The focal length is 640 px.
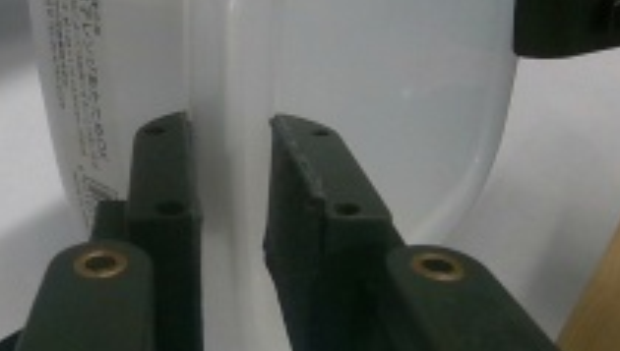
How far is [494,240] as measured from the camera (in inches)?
11.23

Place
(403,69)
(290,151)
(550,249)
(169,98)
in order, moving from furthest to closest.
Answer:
(550,249), (403,69), (169,98), (290,151)

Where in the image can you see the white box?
(302, 54)

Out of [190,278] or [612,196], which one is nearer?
[190,278]

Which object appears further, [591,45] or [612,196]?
[612,196]

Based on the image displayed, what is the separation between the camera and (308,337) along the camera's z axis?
0.088 metres

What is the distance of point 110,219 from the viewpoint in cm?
8.7

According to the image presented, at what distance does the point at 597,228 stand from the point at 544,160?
0.129 feet

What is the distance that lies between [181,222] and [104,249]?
0.011m

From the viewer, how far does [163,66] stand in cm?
12.5

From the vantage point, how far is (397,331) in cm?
7.4

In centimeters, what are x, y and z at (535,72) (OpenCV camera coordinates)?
(12.4, -5.8, 39.3)

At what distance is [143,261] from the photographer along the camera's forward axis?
0.074 metres

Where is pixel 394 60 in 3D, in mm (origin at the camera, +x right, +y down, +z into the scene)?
(21, -31, 178)

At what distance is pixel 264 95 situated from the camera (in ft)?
0.373

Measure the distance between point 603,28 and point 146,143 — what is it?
13.5 centimetres

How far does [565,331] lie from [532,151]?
9.8cm

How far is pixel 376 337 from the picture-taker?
83 mm
